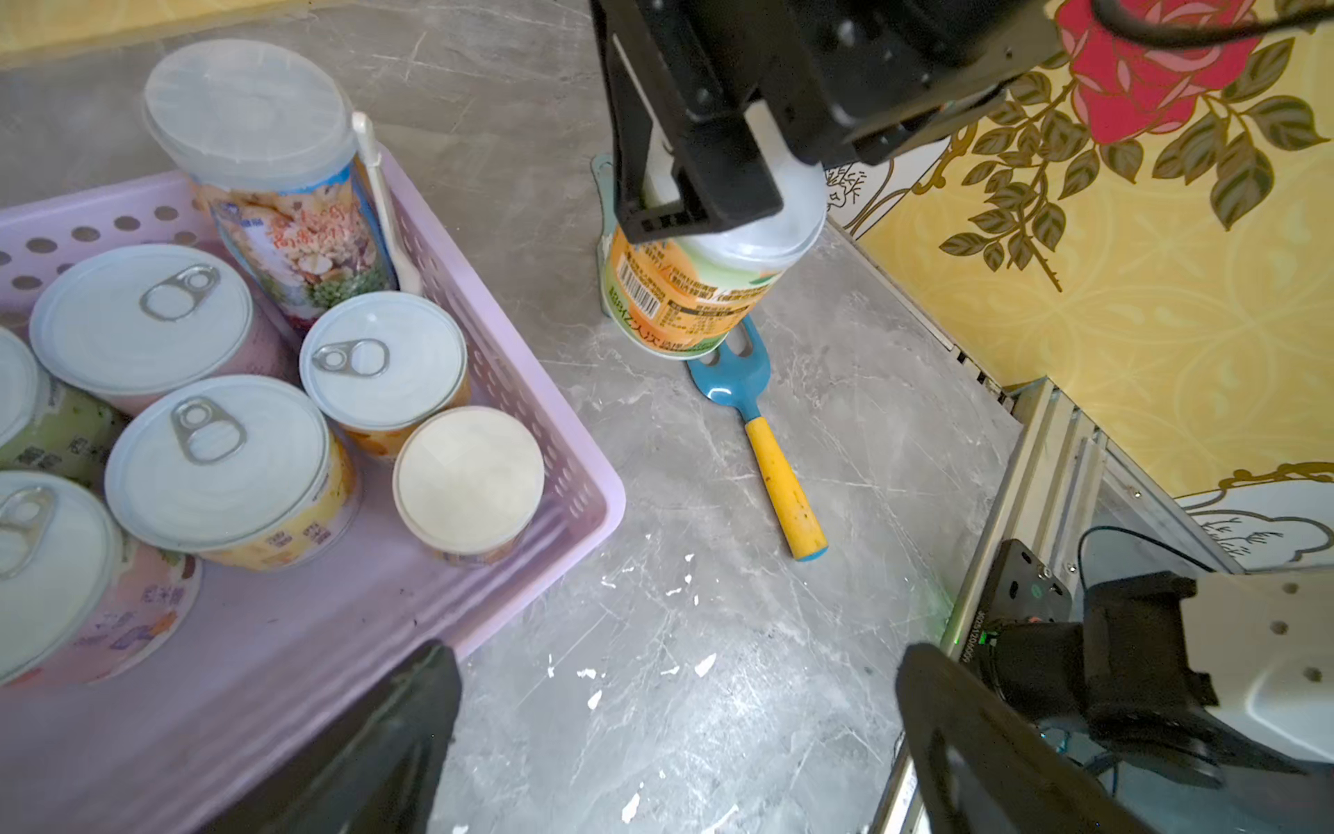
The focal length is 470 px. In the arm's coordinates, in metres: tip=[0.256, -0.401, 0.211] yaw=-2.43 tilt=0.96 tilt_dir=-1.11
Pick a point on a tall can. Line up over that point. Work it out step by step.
Tall can: at (233, 484)
Going straight down, the gripper lands at: (555, 652)
Gap right in the image ≈ -0.149 m
Gap up in the image ≈ 0.063 m
Image right, in the arm's axes = (cos(yaw), sin(yaw)) = (cos(-2.43), sin(-2.43)) = (-0.757, -0.653)
Image up, in the arm's axes = (-sin(yaw), cos(yaw)) = (0.653, -0.757)
Move = gap right × image right + gap up × image up = -0.149 × (-0.757, -0.653) + 0.063 × (0.653, -0.757) = (0.154, 0.050) m
Target = tip + move = (0.256, -0.401) + (0.154, 0.050) = (0.410, -0.351) m
Length of the move = √(0.154² + 0.050²) = 0.162 m
Lined up before the move (within 0.02 m)? 0.162 ≥ 0.02, so no
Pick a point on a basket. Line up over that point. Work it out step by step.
Basket: at (127, 754)
Going straight down, the gripper lands at: (555, 652)
Gap right in the image ≈ -0.180 m
Gap up in the image ≈ -0.036 m
Image right, in the arm's axes = (cos(yaw), sin(yaw)) = (cos(-2.43), sin(-2.43)) = (-0.757, -0.653)
Image up, in the arm's axes = (-sin(yaw), cos(yaw)) = (0.653, -0.757)
Move = gap right × image right + gap up × image up = -0.180 × (-0.757, -0.653) + (-0.036) × (0.653, -0.757) = (0.113, 0.145) m
Target = tip + move = (0.256, -0.401) + (0.113, 0.145) = (0.369, -0.256) m
Length of the move = √(0.113² + 0.145²) = 0.184 m
Lined up before the move (within 0.02 m)? 0.184 ≥ 0.02, so no
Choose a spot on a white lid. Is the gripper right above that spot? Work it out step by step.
White lid: at (396, 386)
Going straight down, the gripper lands at: (555, 652)
Gap right in the image ≈ -0.098 m
Gap up in the image ≈ 0.116 m
Image right, in the arm's axes = (cos(yaw), sin(yaw)) = (cos(-2.43), sin(-2.43)) = (-0.757, -0.653)
Image up, in the arm's axes = (-sin(yaw), cos(yaw)) = (0.653, -0.757)
Move = gap right × image right + gap up × image up = -0.098 × (-0.757, -0.653) + 0.116 × (0.653, -0.757) = (0.150, -0.024) m
Target = tip + move = (0.256, -0.401) + (0.150, -0.024) = (0.406, -0.425) m
Length of the move = √(0.150² + (-0.024)²) = 0.152 m
Lined up (within 0.02 m)? 0.152 ≥ 0.02, so no
